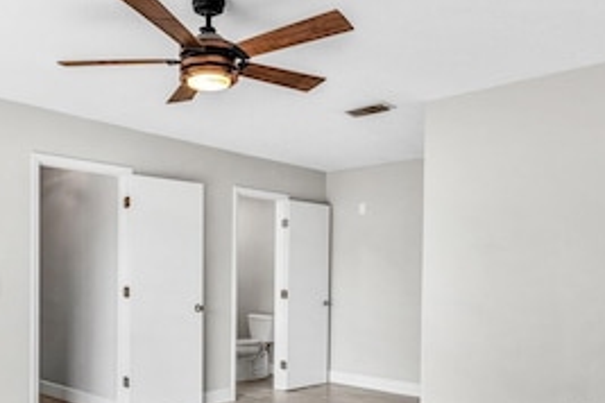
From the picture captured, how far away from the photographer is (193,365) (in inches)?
200

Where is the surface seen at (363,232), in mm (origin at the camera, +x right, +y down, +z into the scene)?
(615, 364, 6698)

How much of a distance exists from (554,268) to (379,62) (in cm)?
159

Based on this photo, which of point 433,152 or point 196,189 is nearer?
point 433,152

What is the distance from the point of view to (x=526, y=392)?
149 inches

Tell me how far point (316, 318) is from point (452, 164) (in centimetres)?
290

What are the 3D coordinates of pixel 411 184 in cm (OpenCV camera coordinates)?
(105, -13, 642)

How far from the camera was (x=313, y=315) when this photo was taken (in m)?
6.59

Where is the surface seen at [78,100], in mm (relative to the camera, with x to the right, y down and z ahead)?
(-1549, -678, 4086)

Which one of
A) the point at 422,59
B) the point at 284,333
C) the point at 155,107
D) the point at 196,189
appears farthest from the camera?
the point at 284,333

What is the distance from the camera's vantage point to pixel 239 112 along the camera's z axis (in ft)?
14.7

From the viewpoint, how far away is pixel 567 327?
372 centimetres

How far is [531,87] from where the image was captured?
4022mm

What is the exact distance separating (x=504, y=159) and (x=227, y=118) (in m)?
1.94

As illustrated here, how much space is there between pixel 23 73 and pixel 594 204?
3.40 m

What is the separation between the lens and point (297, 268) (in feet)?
21.0

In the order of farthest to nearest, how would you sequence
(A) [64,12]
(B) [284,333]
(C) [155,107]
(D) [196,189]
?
(B) [284,333] → (D) [196,189] → (C) [155,107] → (A) [64,12]

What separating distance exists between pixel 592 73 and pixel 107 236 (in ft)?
12.0

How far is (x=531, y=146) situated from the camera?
398 cm

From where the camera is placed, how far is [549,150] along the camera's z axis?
12.8ft

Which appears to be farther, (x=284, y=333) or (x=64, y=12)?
(x=284, y=333)

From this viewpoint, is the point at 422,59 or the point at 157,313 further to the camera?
the point at 157,313

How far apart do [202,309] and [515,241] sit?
8.60 ft
